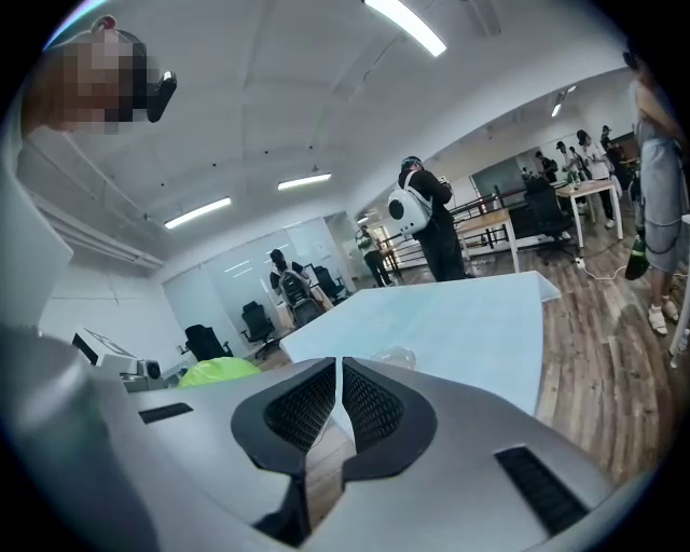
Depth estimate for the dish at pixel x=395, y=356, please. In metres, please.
0.459 metres.
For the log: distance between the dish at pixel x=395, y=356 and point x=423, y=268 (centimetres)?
340.3 centimetres.
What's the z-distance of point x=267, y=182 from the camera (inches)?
125.8 inches.
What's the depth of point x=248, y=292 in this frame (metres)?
3.057 metres.
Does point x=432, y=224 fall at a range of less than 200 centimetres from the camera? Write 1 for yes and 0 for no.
1
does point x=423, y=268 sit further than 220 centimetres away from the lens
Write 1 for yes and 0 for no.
1
